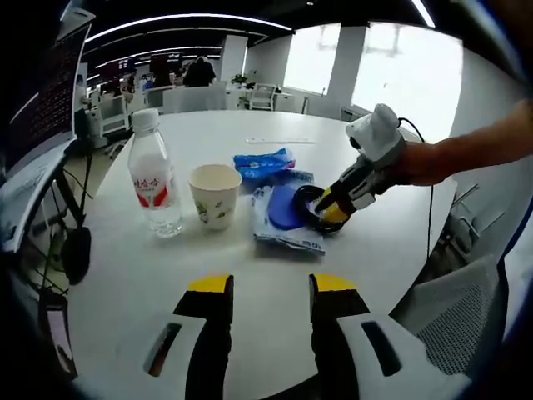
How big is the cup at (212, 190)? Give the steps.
Physical size ≈ 9.0 cm
Endpoints: (204, 224), (219, 164)
Size in the image = √((219 - 204)² + (224 - 164)²) = 62 px
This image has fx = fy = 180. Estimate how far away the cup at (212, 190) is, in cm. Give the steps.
Distance from the camera = focal length × physical size / size in the image = 180 × 9.0 / 62 = 26.1 cm
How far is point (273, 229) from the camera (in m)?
0.267
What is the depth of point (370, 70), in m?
1.986
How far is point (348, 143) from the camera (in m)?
0.797
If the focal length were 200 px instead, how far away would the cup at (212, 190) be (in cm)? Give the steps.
Distance from the camera = focal length × physical size / size in the image = 200 × 9.0 / 62 = 29.0 cm
